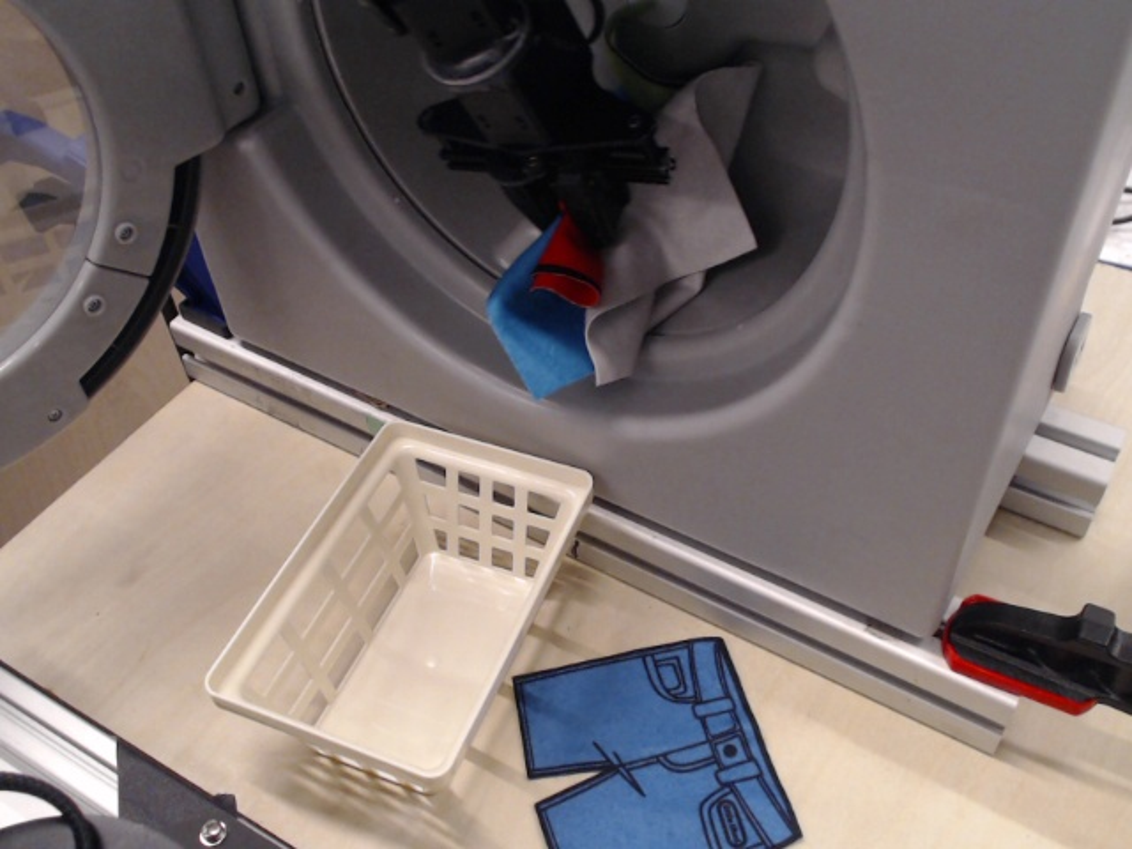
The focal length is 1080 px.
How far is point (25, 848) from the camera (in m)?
0.253
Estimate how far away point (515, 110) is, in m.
0.380
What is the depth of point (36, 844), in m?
0.254
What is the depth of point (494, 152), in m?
0.424
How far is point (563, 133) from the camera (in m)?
0.396
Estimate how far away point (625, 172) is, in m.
0.407
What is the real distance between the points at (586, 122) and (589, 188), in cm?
2.5
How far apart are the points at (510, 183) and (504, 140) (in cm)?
2.5
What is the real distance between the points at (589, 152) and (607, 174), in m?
0.013
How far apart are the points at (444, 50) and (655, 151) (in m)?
0.085
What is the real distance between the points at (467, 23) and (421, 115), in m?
0.085
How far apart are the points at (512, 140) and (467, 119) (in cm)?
2.8
